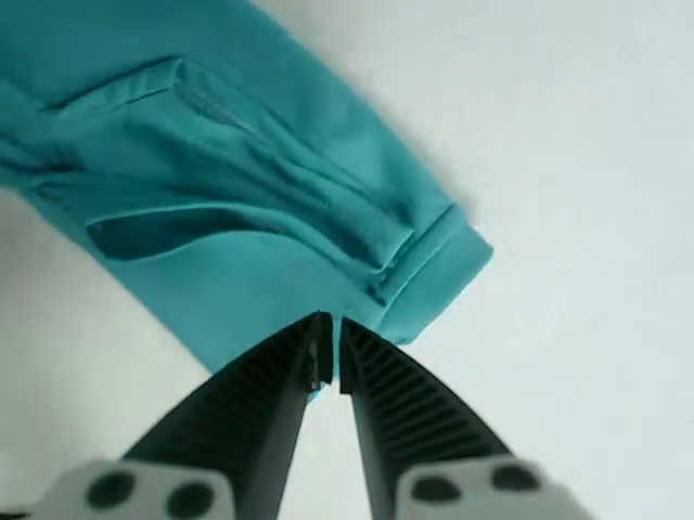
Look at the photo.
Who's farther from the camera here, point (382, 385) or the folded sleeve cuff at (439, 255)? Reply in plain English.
Probably the folded sleeve cuff at (439, 255).

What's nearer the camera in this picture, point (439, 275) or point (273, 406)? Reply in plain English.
Point (273, 406) is in front.

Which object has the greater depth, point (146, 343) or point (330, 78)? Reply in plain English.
Point (146, 343) sits farther back.

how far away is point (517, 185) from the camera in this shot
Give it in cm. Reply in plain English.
About 19.6cm.

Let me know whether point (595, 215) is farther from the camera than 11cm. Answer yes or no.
Yes

